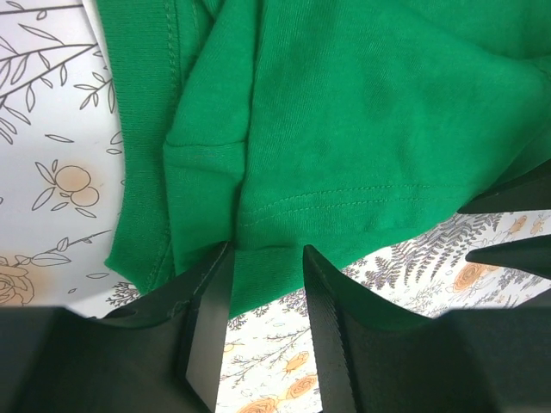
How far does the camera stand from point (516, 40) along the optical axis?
0.161 metres

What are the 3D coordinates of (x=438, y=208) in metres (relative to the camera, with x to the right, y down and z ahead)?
(0.091, 0.000, 0.180)

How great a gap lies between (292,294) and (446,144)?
0.114 meters

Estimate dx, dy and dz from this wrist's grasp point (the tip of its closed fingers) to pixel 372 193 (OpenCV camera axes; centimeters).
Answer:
(4.9, -2.5, 0.5)

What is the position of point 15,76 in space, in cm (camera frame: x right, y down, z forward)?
(-6.8, -3.6, 9.0)

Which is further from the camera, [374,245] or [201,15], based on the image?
[374,245]

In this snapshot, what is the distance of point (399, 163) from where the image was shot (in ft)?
0.509

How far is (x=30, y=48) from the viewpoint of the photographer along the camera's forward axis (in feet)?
0.291

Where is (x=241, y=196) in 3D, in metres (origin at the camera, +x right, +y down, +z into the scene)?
(-0.011, -0.005, 0.133)

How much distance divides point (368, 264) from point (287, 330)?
0.219 ft

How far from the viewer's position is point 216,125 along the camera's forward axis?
0.113 metres

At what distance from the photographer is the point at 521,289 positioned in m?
0.382

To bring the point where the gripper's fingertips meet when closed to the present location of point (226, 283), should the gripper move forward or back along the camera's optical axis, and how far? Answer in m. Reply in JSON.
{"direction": "back", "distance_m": 0.019}

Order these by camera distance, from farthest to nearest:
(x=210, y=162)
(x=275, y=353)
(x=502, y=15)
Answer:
(x=275, y=353) > (x=502, y=15) > (x=210, y=162)

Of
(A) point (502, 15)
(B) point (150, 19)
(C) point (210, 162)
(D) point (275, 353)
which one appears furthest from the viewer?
(D) point (275, 353)

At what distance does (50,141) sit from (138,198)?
32 mm

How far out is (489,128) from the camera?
0.549 ft

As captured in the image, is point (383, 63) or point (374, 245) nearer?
point (383, 63)

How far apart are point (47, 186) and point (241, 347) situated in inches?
5.52

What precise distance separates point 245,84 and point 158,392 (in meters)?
0.092

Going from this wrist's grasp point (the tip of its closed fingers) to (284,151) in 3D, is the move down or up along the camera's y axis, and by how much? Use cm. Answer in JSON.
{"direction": "up", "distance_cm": 4.0}

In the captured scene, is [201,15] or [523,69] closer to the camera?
[201,15]

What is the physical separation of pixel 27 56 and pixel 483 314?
0.115m

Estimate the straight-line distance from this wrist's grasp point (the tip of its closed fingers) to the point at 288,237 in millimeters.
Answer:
12

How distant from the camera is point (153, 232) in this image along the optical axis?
5.12 inches

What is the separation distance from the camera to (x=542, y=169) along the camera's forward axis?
7.39 inches

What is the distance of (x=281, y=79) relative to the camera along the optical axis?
4.45 inches
